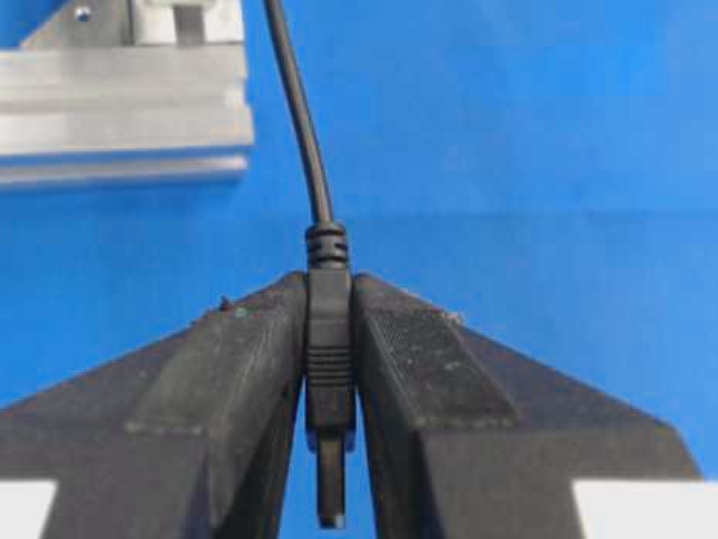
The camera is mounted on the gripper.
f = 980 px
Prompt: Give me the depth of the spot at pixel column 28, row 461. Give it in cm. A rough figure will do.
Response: ~7 cm

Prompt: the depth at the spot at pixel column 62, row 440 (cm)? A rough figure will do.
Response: ~7 cm

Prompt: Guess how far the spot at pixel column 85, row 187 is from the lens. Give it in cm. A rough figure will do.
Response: ~26 cm

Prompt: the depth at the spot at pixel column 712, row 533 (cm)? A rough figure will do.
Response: ~7 cm

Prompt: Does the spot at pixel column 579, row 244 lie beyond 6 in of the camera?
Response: Yes

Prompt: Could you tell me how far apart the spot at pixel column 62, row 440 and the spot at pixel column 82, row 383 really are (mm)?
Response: ~16 mm

